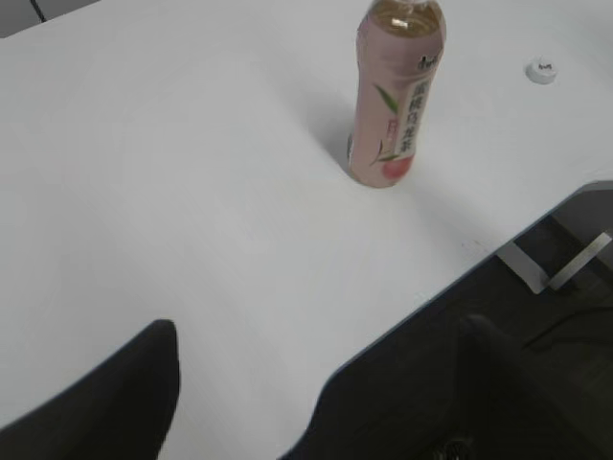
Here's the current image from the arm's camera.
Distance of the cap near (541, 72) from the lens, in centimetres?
47.5 centimetres, roughly.
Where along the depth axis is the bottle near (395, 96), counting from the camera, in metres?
Estimated at 0.325 metres.
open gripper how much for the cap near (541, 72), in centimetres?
Around 3.0 centimetres across.
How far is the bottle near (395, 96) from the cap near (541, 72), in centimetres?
They're about 23.8 centimetres apart.
